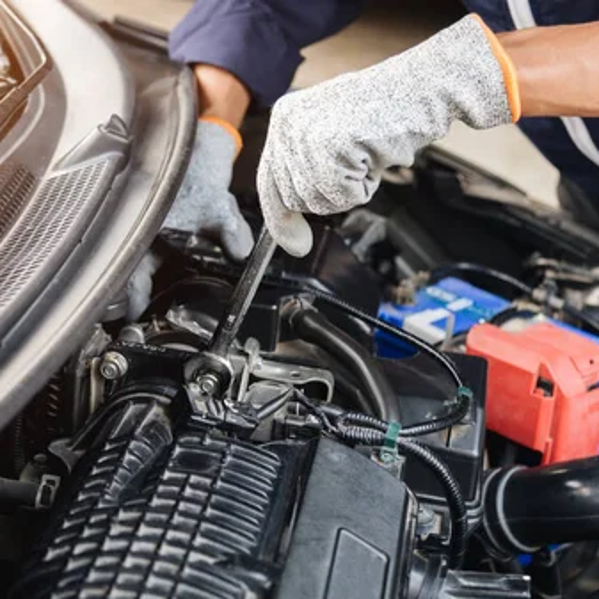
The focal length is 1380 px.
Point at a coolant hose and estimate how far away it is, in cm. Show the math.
Pixel: (349, 359)
Edge pixels: (297, 308), (399, 420)
Span in the image = √((399 - 297)² + (420 - 308)²) = 151 px
Actual span ≈ 10.3 cm
Depth = focal length · actual span / span in the image = 1380 · 10.3 / 151 = 94.1 cm
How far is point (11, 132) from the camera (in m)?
0.92
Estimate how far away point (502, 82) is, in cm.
88.8
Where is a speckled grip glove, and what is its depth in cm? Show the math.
Pixel: (377, 125)
Edge pixels: (260, 198), (502, 48)
Span in the image = √((502 - 260)² + (198 - 48)²) = 285 px
Actual span ≈ 18.2 cm
Depth = focal length · actual span / span in the image = 1380 · 18.2 / 285 = 88.1 cm
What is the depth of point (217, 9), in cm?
126.4
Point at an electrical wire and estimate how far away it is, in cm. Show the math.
Pixel: (372, 322)
Edge pixels: (265, 278), (463, 383)
Span in the image = √((463 - 265)² + (383 - 278)²) = 224 px
Actual span ≈ 15.9 cm
Depth = focal length · actual span / span in the image = 1380 · 15.9 / 224 = 98.0 cm
